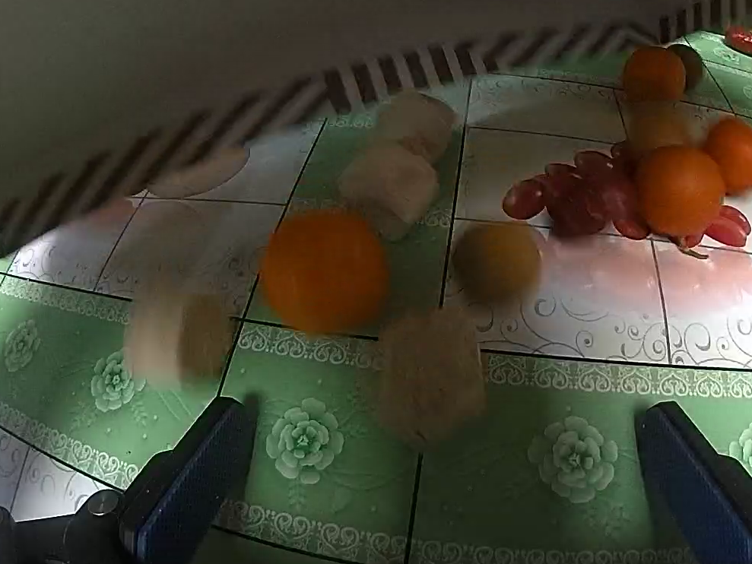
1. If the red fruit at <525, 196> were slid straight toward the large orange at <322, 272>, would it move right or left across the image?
left
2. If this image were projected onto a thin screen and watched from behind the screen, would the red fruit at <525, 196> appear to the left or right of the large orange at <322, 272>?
left
